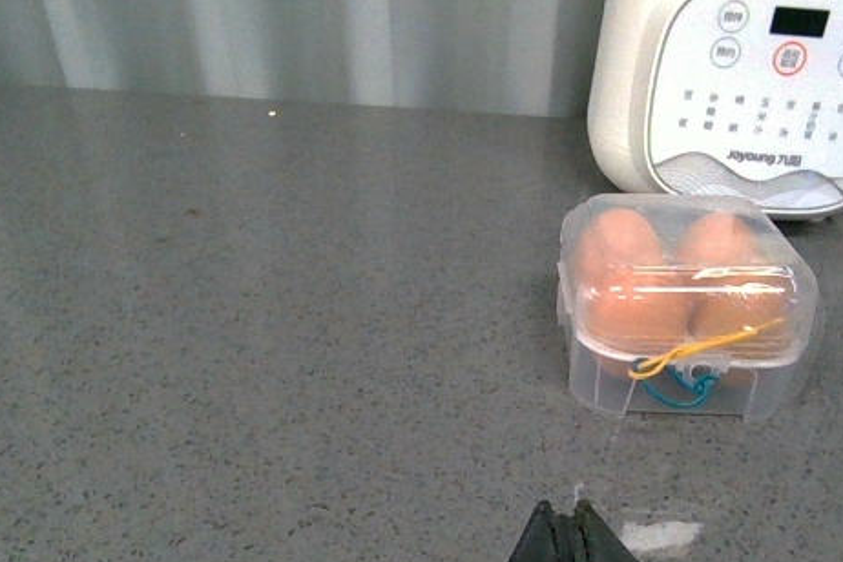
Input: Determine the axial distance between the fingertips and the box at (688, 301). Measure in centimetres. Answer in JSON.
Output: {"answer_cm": 19}
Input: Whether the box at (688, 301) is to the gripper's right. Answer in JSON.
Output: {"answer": true}
